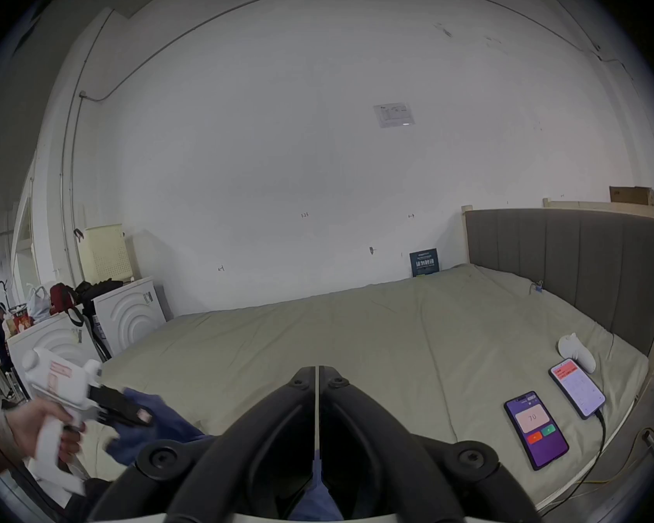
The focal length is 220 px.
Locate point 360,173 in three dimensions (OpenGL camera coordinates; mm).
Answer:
(198, 512, -1218)

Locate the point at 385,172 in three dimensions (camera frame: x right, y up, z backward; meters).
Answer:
(0.343, 0.522, -1.203)

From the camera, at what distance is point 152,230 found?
139.9cm

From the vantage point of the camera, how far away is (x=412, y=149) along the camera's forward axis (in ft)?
3.815

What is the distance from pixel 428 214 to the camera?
1.219m

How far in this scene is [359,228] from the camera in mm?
1271

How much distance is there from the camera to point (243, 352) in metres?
0.701

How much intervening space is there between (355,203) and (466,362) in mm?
1021

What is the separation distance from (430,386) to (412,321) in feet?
1.021

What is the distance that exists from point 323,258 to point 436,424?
43.06 inches

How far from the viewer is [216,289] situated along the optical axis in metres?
1.419

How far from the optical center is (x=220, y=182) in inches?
50.90

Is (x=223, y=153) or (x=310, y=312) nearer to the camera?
(x=310, y=312)

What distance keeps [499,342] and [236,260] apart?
4.649 feet

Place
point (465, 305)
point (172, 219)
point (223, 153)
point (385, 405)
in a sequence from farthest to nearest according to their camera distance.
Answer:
point (172, 219), point (223, 153), point (465, 305), point (385, 405)

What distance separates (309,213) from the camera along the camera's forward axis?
1.282 metres

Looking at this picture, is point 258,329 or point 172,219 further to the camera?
point 172,219

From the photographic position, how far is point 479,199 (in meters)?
1.164

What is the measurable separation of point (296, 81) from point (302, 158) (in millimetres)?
581

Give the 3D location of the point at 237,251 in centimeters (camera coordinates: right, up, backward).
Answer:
(-58.2, 7.1, -135.9)

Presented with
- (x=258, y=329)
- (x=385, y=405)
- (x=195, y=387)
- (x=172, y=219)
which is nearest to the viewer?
(x=385, y=405)

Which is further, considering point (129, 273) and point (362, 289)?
point (129, 273)

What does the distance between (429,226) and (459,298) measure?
2.033 feet
